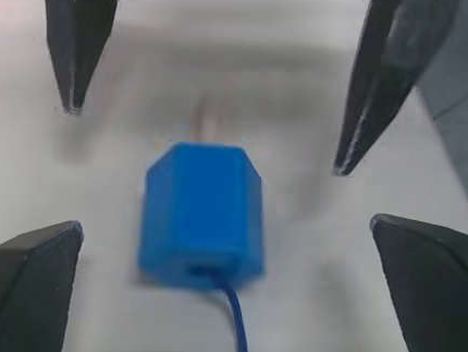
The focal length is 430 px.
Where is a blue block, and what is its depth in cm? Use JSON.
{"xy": [202, 204], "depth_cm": 10.4}
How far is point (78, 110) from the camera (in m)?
0.119
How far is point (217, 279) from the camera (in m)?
0.112
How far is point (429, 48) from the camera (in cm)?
10.0
